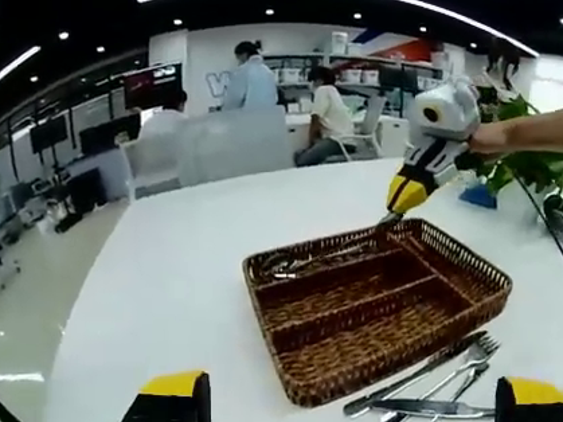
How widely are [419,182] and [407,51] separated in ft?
16.56

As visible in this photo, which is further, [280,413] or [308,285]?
[308,285]

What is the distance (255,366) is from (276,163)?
89.0cm

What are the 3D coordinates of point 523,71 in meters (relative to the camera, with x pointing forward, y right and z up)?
(3.403, 4.229, 2.869)

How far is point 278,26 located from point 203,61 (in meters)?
1.30

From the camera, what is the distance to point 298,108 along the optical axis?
4.43 metres

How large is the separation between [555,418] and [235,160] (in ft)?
3.66

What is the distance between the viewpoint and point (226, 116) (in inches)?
42.26

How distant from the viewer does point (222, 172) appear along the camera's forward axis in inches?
42.68

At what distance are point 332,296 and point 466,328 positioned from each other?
0.20m

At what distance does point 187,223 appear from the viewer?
73.1 centimetres

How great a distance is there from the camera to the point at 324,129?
225.1 cm

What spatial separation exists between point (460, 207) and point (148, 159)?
185.9cm

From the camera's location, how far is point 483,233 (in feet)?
1.71

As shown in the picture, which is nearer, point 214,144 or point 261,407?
point 261,407

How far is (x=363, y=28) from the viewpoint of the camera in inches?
154.03

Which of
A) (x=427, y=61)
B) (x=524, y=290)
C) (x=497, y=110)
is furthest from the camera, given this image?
(x=427, y=61)

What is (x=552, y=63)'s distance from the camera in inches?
105.59

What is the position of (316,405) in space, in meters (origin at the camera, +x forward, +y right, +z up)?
(0.249, 0.025, -0.204)

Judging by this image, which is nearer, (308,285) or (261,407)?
(261,407)

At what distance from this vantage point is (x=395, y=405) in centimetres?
22.7

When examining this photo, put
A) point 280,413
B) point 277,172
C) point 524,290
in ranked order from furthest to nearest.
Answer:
point 277,172
point 524,290
point 280,413

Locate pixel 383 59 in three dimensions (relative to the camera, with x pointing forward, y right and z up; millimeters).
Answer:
(3898, 1468, 2487)
